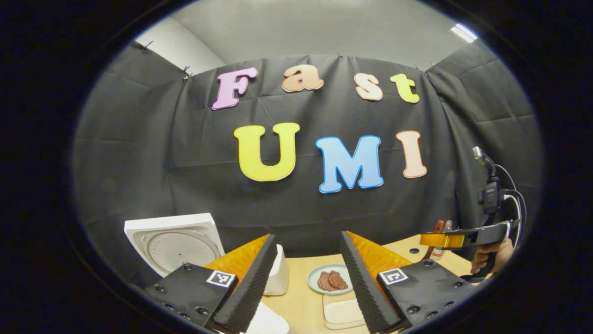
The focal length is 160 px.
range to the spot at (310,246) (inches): 31.2
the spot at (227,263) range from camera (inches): 3.5
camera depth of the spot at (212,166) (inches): 32.8
